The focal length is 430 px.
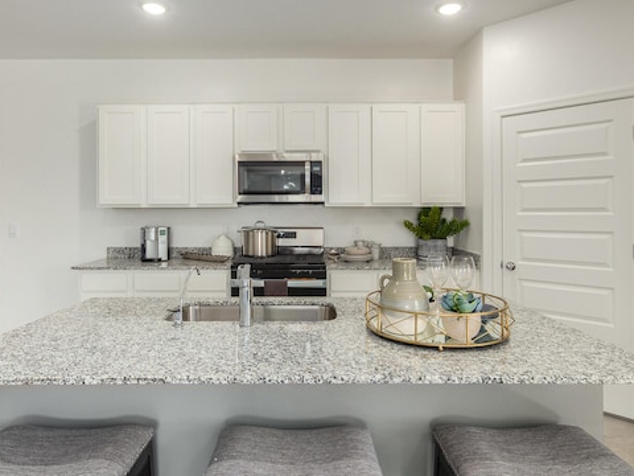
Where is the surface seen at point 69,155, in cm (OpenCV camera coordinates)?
(-223, -74, 381)

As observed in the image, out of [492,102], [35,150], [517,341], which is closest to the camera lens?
[517,341]

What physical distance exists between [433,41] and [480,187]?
49.2 inches

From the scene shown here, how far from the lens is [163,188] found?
3542 mm

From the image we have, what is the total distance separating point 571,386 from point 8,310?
170 inches

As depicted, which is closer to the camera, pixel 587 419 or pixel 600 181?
pixel 587 419

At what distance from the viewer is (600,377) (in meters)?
1.05

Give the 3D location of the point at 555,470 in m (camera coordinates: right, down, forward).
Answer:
(0.57, 0.56, 1.06)

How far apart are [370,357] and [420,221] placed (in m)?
2.67

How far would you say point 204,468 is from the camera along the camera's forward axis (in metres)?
1.36

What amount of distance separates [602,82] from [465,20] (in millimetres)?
1010

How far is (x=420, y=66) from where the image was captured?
3894 millimetres

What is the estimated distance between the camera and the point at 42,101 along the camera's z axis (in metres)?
3.79

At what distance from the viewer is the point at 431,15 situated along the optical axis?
3.06 meters

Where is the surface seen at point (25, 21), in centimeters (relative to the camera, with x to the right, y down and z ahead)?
(-210, -156, 304)

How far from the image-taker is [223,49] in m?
3.60

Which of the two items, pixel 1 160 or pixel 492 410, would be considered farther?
pixel 1 160

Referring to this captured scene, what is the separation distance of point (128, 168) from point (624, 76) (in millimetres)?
3547

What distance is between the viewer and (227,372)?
1.05 meters

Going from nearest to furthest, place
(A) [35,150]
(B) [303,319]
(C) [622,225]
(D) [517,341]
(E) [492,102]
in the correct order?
(D) [517,341]
(B) [303,319]
(C) [622,225]
(E) [492,102]
(A) [35,150]

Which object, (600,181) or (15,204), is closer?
(600,181)

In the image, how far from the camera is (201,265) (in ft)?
11.2

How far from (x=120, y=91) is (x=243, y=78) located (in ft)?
3.65
